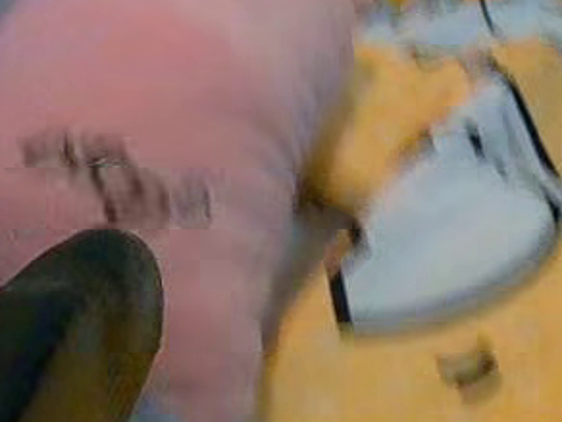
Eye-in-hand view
farther item, the spot at pixel x=301, y=316 vs the spot at pixel x=437, y=37:
the spot at pixel x=437, y=37
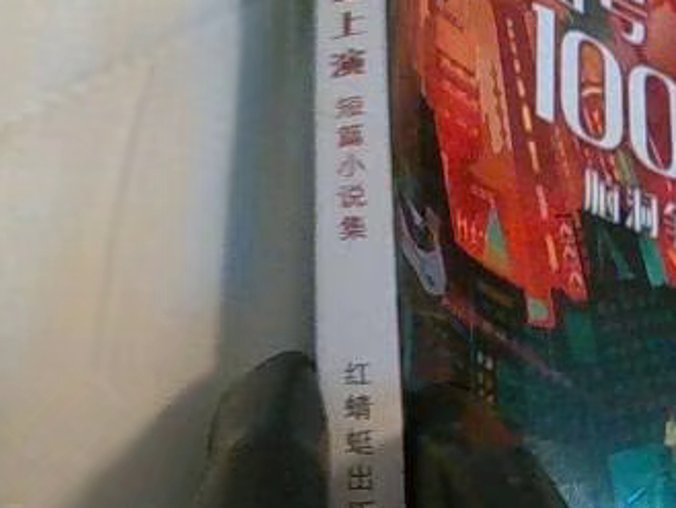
farther item, the spot at pixel x=500, y=486 vs the spot at pixel x=467, y=198:
the spot at pixel x=467, y=198
